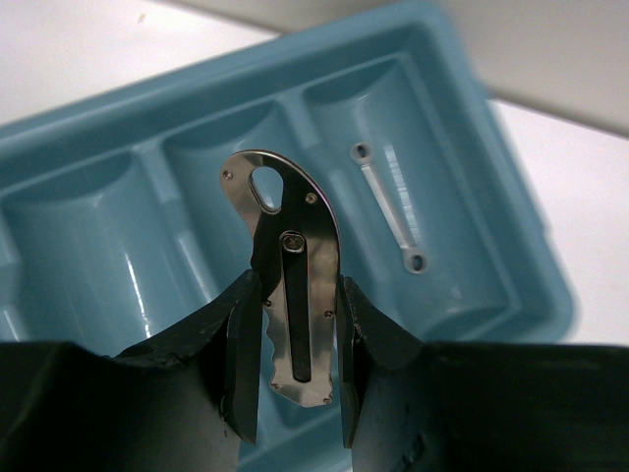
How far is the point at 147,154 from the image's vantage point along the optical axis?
0.290 m

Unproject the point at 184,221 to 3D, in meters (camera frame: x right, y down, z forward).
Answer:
(-0.094, -0.013, 0.279)

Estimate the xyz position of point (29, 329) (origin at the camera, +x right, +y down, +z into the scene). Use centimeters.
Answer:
(-19.3, 6.1, 25.9)

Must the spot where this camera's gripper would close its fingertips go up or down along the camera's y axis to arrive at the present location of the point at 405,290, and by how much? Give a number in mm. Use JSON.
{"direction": "down", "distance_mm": 32}

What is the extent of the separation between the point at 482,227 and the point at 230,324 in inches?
12.01

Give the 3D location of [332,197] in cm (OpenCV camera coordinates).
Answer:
(1.4, -3.3, 30.2)

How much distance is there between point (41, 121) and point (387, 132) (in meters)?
0.274

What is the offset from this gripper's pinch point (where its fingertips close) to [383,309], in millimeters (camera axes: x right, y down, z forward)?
(60, 38, 154)

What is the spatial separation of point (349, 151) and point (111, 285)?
0.238 meters

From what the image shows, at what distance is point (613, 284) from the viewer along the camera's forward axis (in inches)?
16.32

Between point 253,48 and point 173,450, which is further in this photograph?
point 253,48

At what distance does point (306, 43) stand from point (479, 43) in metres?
0.170

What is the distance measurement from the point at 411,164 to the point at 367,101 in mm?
73

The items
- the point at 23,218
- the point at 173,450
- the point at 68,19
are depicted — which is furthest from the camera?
the point at 68,19

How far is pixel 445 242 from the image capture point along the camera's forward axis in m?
0.365

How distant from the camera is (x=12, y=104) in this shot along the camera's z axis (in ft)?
1.068

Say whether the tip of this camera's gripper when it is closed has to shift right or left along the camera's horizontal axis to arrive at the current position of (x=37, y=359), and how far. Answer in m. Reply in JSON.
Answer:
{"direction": "left", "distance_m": 0.018}

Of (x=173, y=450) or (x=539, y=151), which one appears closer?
(x=173, y=450)

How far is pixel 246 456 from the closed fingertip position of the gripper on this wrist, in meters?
0.080

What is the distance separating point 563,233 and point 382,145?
22.2cm

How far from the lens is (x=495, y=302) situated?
13.70 inches

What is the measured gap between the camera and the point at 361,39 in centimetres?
29.2

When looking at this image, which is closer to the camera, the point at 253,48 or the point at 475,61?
the point at 253,48

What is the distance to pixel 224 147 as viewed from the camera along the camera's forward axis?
342 mm

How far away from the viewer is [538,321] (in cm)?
30.6

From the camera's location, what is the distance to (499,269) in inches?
13.33

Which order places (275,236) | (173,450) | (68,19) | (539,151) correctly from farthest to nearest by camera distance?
(539,151)
(68,19)
(275,236)
(173,450)
